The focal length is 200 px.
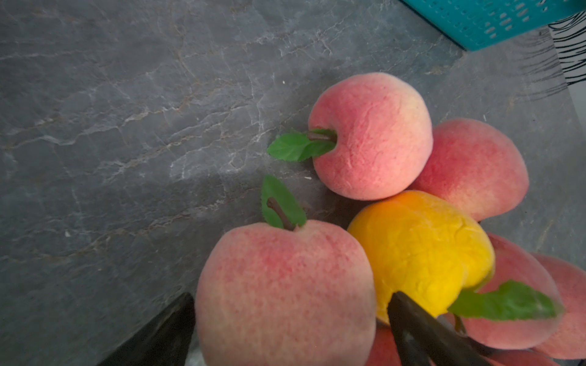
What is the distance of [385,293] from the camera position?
105 mm

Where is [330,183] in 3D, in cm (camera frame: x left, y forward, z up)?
(-2.5, 12.8, 0.1)

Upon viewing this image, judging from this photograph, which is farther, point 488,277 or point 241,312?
point 488,277

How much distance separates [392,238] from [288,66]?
0.139m

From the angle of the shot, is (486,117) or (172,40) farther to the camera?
(486,117)

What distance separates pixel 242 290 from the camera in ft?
0.220

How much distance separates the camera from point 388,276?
0.342ft

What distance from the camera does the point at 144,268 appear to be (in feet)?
0.359

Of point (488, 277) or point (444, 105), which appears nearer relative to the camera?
point (488, 277)

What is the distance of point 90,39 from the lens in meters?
0.116

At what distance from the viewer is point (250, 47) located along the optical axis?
15.3cm

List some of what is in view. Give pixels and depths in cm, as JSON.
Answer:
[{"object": "stemmed pink peach", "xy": [285, 292], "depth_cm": 6.7}]

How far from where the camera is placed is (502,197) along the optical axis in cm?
12.7

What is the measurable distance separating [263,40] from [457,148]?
0.511 ft

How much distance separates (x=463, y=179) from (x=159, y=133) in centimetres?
18.9

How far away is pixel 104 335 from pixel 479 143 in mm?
232

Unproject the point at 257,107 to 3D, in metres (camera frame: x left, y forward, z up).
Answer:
(0.025, 0.148, 0.053)

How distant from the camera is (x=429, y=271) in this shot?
0.321 feet
